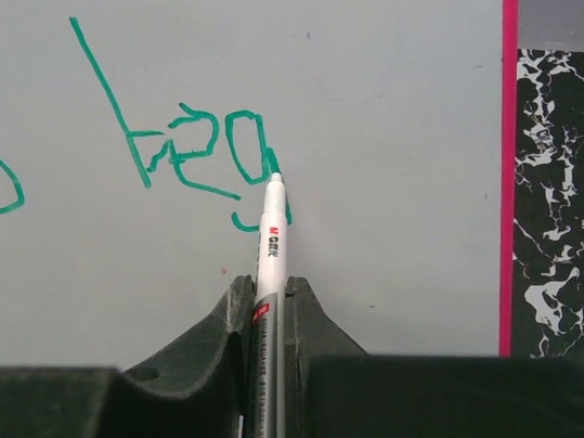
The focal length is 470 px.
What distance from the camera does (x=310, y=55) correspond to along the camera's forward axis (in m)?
0.18

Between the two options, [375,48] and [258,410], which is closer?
[258,410]

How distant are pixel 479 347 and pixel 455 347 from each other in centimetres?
1.2

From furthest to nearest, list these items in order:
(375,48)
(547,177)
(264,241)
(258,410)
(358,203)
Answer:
(547,177)
(358,203)
(375,48)
(264,241)
(258,410)

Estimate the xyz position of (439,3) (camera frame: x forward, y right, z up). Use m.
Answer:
(0.172, 0.054, 0.078)

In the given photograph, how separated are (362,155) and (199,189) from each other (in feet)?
0.23

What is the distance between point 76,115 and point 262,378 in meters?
0.14

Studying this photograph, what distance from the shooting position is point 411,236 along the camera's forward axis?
20.8 centimetres

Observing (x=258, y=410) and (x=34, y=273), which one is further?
(x=34, y=273)

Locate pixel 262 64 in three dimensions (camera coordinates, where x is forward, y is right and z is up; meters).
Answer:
(0.180, -0.011, 0.058)

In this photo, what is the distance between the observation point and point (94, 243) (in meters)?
0.21

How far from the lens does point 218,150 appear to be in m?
0.19

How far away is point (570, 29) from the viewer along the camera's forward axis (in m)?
0.47

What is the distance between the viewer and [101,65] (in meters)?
0.18

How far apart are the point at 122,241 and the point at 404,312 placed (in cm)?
13.4

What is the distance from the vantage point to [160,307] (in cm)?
22.1

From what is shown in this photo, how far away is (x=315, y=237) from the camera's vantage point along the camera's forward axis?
20.8 centimetres

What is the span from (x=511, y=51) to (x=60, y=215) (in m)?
0.19

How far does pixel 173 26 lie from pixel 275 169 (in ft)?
0.22

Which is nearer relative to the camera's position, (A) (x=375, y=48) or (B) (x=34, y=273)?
(A) (x=375, y=48)

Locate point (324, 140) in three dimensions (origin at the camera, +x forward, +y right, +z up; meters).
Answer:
(0.191, 0.013, 0.032)

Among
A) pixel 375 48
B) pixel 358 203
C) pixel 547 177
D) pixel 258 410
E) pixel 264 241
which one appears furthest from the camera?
pixel 547 177

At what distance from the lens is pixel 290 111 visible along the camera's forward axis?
0.612 feet
